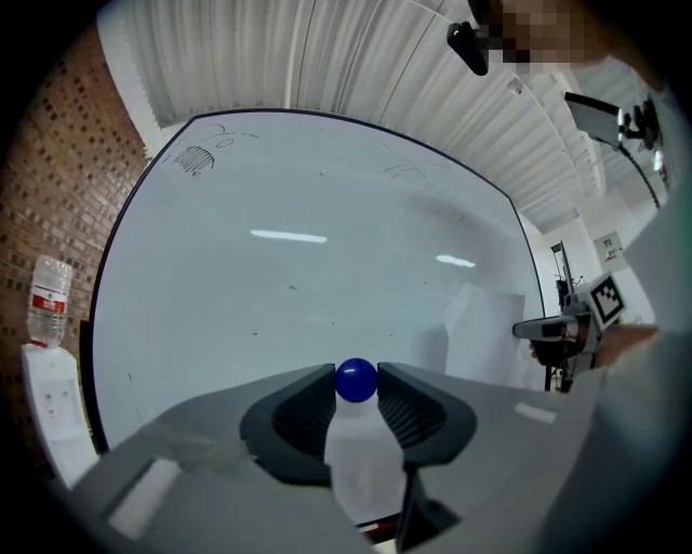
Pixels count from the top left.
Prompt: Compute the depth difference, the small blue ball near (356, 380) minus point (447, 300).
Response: -147 mm.

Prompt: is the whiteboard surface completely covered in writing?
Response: No, it's mostly blank with just a few marks.

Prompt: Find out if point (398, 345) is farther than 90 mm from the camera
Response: Yep.

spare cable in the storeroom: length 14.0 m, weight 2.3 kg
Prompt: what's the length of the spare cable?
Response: 14.0 m

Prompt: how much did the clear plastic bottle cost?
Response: Can't tell its price from the photo.

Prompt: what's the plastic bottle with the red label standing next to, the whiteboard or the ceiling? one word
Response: Whiteboard

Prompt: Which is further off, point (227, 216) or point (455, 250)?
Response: Point (455, 250).

